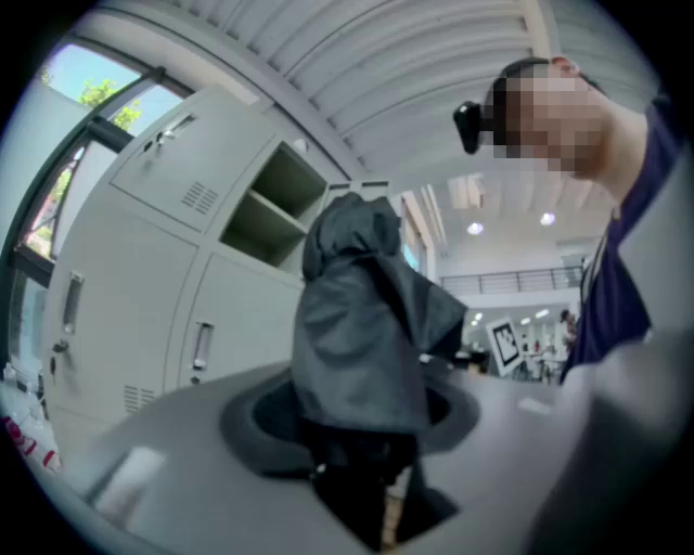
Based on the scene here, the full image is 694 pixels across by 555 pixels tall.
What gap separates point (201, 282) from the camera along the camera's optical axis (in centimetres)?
27.6

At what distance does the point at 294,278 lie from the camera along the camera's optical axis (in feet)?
1.53

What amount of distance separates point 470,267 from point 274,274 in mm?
6285

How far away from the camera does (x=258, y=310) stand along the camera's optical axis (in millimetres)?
374

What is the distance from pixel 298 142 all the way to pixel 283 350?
0.75 m

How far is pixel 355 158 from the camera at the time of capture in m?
1.45

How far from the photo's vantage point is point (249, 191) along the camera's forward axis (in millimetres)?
411

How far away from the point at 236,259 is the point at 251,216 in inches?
10.47

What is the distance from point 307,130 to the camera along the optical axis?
110.0cm

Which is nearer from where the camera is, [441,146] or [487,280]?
[441,146]

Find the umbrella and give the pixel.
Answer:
(363, 315)

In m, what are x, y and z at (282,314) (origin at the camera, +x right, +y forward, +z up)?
(-0.179, 0.426, -0.103)

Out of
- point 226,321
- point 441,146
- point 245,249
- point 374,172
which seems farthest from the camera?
point 374,172

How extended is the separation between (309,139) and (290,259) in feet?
4.13

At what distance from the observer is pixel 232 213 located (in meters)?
0.34

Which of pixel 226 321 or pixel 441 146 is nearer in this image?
pixel 226 321

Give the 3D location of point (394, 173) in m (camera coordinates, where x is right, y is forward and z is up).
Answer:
(0.449, 1.397, 1.003)

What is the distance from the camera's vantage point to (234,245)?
66.4 centimetres
